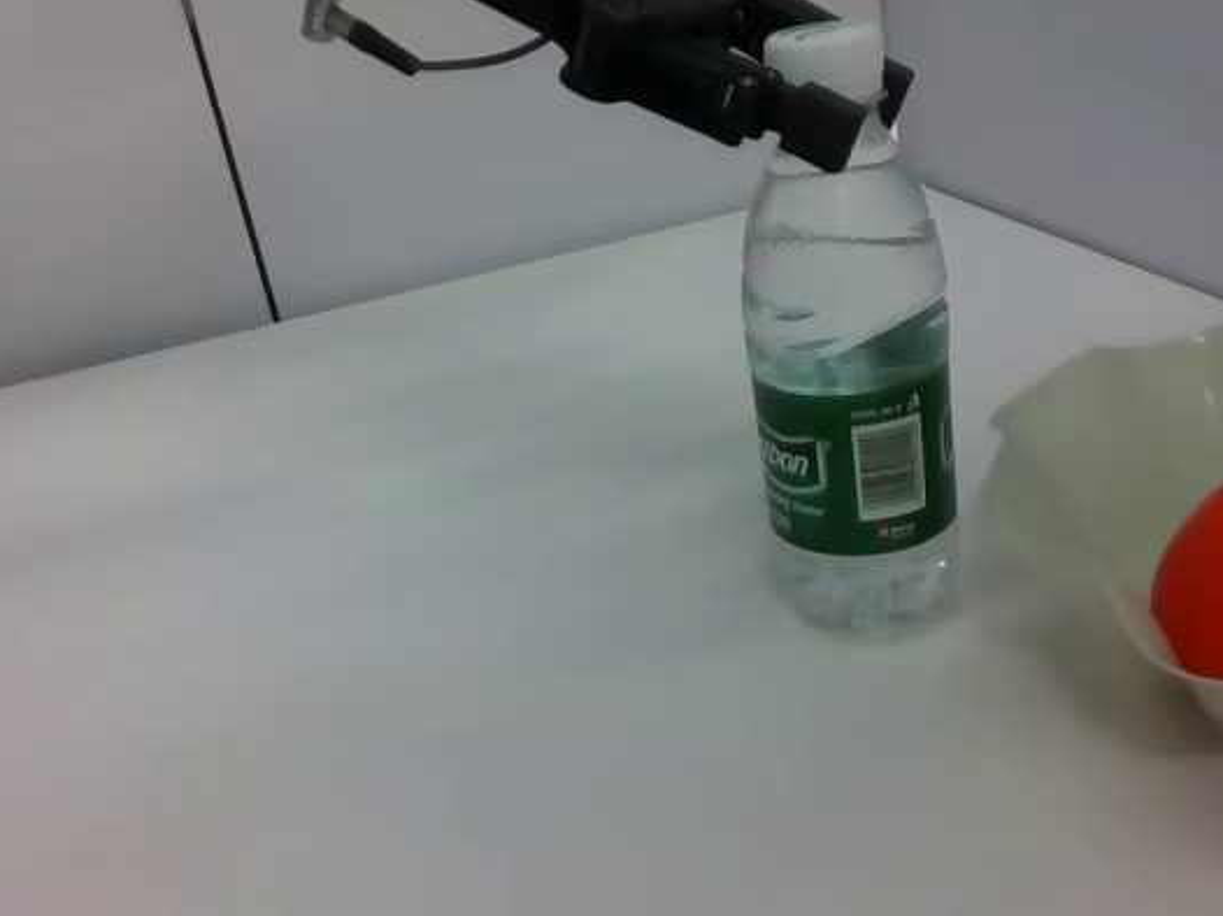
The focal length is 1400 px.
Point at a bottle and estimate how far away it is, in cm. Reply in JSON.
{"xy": [847, 280], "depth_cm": 39.2}
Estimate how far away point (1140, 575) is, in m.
0.43
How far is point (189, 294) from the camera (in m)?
0.81
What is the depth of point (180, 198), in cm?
78.7
